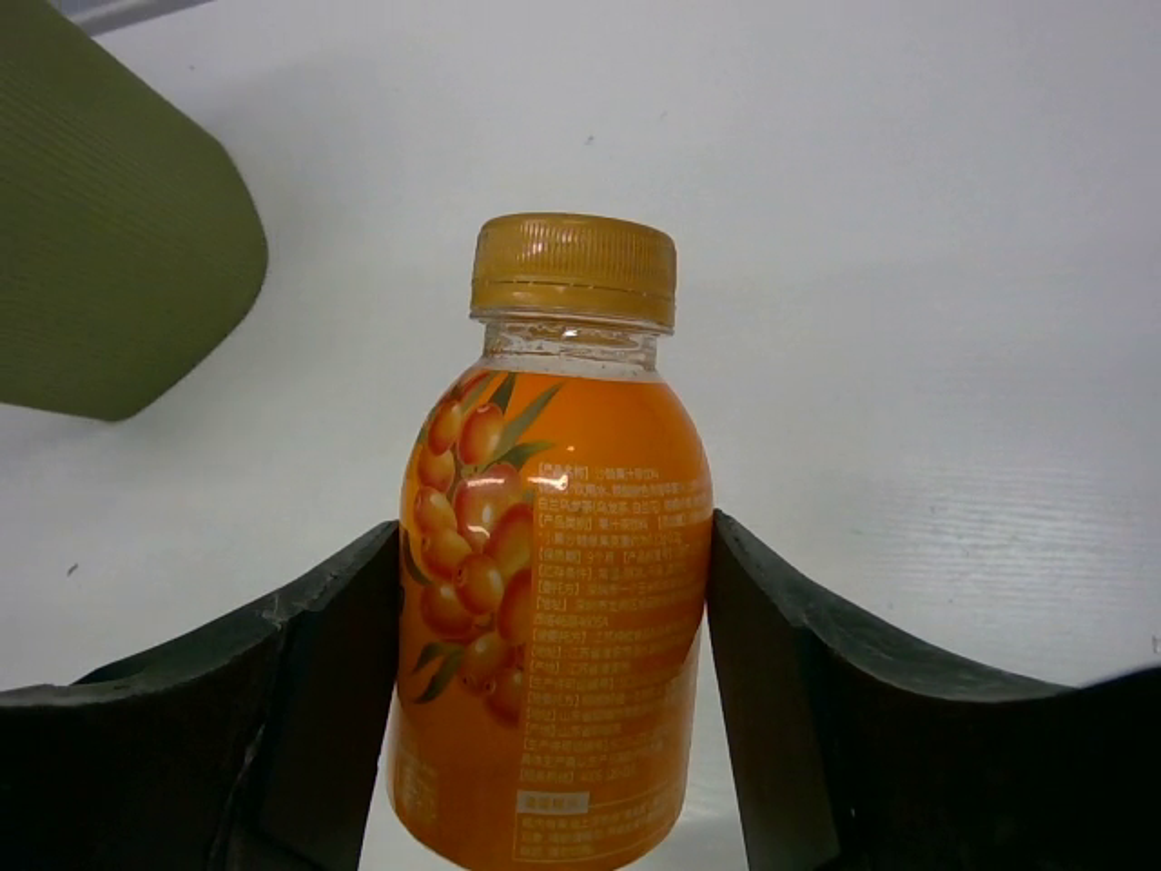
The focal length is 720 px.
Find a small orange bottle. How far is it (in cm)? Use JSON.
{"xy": [557, 499], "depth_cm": 11.3}
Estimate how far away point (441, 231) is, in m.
0.438
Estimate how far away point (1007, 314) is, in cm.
31.4
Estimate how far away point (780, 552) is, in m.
0.328
